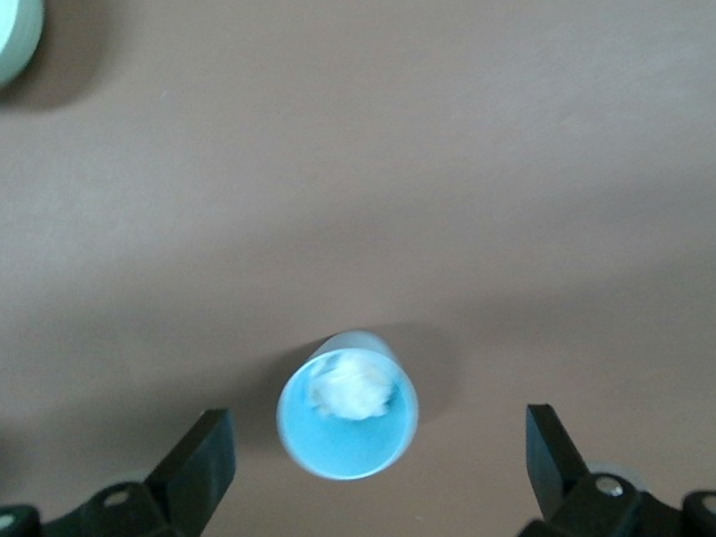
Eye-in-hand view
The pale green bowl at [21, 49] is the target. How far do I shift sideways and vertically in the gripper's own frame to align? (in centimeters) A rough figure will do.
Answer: It's 24 cm left and 16 cm up.
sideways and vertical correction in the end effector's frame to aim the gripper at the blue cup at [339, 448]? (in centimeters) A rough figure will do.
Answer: Go 4 cm left and 10 cm down.
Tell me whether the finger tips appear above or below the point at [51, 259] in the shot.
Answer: In the shot, the finger tips are below the point at [51, 259].
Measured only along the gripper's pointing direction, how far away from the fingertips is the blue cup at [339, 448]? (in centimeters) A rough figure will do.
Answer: 14 cm forward.
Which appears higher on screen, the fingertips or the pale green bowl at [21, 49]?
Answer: In the image, the pale green bowl at [21, 49] appears higher than the fingertips.
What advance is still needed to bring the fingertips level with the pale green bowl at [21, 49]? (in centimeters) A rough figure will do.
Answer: About 18 cm.
